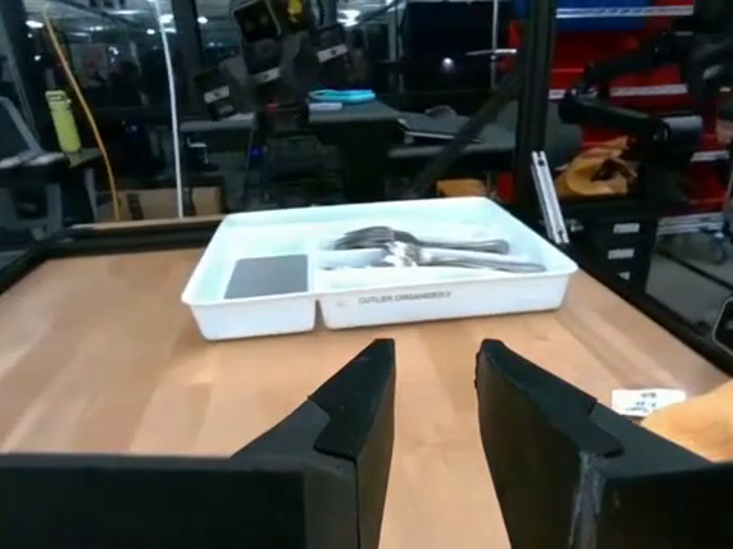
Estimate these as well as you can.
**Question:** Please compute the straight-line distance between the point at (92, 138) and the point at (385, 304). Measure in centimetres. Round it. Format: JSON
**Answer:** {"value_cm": 278}

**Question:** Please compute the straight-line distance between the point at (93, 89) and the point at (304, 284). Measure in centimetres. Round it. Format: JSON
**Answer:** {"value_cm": 316}

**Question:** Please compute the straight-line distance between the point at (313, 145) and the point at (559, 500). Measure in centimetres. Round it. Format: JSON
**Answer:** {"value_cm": 71}

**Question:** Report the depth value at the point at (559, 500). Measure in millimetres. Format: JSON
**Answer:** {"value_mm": 66}

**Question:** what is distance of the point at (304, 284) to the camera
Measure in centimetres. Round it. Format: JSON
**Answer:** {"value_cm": 59}

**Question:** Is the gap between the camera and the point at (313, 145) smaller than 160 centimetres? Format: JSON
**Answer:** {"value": true}

